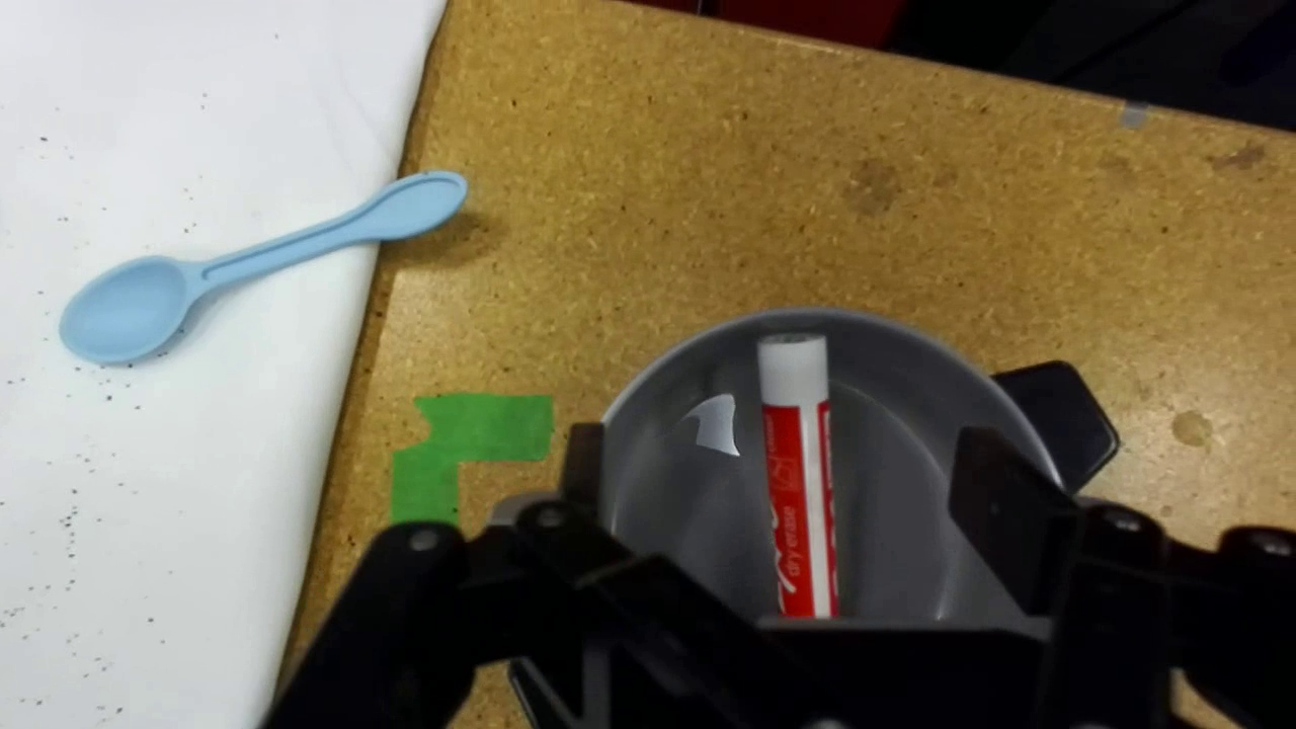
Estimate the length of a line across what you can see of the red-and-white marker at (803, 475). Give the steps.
True size ≈ 1.5 cm
Edge pixels: (768, 477), (830, 474)
Size in the image = sqrt((830 - 768)^2 + (477 - 474)^2) = 62 px
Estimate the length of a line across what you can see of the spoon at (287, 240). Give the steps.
True size ≈ 14.1 cm
Edge pixels: (63, 340), (443, 172)
Size in the image = sqrt((443 - 63)^2 + (340 - 172)^2) = 415 px
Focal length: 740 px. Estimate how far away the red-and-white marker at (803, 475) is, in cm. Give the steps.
Depth = focal length * true size / size in the image = 740 * 1.5 / 62 = 17.9 cm
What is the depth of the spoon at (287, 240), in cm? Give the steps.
Depth = focal length * true size / size in the image = 740 * 14.1 / 415 = 25.1 cm
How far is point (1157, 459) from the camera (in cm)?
23.2
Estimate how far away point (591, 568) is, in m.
0.100
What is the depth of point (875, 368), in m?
0.202
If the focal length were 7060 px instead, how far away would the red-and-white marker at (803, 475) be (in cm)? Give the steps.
Depth = focal length * true size / size in the image = 7060 * 1.5 / 62 = 170.8 cm
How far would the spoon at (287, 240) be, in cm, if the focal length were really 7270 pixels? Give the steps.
Depth = focal length * true size / size in the image = 7270 * 14.1 / 415 = 247.0 cm
